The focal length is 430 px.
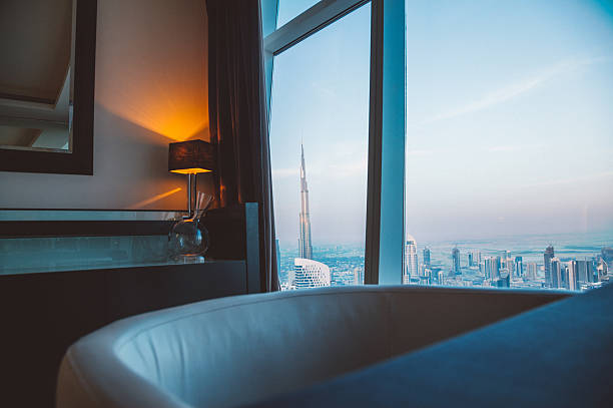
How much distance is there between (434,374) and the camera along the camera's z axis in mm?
245

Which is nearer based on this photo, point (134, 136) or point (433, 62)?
point (433, 62)

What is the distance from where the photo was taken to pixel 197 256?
2248 millimetres

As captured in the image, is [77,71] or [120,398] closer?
[120,398]

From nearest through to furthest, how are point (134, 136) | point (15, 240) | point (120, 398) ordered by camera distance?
point (120, 398) → point (15, 240) → point (134, 136)

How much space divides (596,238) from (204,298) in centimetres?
164

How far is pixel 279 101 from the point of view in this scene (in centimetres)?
306

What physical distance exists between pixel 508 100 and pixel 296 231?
1532 millimetres

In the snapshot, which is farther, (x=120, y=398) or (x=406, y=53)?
(x=406, y=53)

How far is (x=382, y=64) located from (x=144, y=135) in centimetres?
193

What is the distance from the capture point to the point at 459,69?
185cm

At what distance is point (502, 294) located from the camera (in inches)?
27.6

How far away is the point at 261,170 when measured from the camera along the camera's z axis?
9.05 ft

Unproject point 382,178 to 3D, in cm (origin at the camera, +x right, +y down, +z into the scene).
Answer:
(37, -12, 211)

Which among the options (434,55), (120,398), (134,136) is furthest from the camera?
(134,136)

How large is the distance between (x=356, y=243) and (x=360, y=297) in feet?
5.21

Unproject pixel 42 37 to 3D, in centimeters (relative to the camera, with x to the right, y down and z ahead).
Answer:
(-175, -110, 283)

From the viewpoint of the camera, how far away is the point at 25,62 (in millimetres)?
2760

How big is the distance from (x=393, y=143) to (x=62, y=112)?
2.21 metres

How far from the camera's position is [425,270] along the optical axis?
196 centimetres

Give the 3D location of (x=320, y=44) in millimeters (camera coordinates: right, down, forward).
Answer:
(84, -992, 2660)

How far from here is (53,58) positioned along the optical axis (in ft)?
9.33

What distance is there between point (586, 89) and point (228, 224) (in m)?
1.74
